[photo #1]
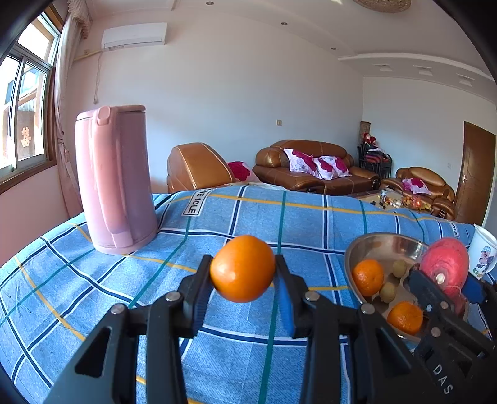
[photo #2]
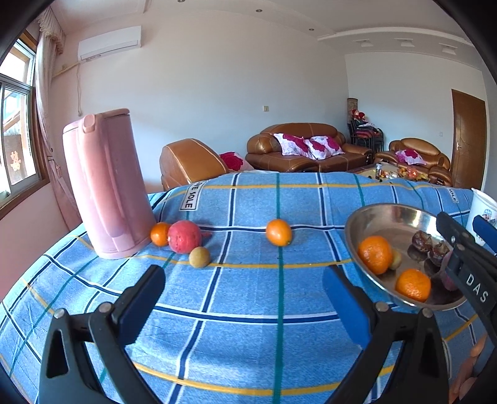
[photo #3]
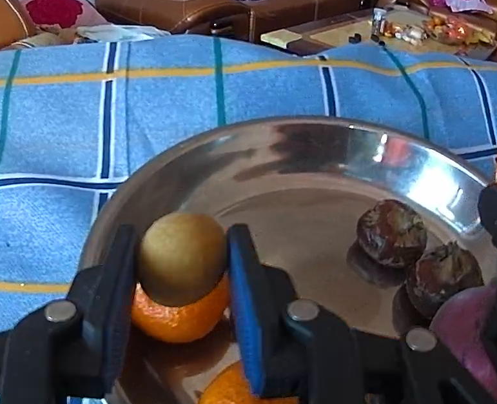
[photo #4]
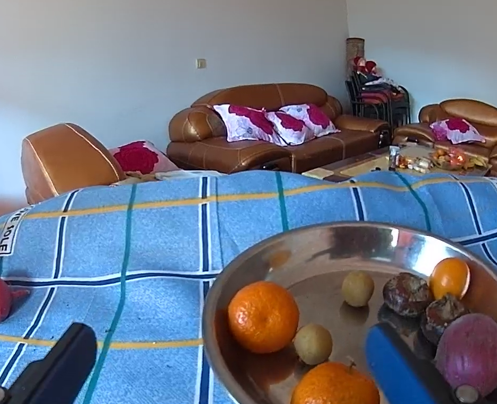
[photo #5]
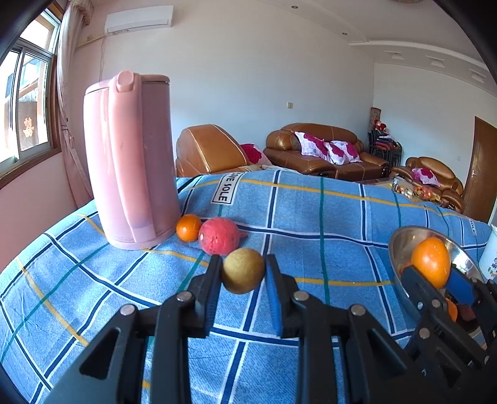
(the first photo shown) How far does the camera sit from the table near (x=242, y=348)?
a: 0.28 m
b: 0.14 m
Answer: b
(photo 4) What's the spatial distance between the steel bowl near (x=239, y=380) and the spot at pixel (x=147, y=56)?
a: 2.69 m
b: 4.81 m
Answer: a
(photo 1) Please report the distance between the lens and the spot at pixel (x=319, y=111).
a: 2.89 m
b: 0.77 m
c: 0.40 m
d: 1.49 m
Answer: a
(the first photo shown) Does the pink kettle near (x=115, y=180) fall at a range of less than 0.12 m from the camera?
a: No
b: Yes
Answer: a
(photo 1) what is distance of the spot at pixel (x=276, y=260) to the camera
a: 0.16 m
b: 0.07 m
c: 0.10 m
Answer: c
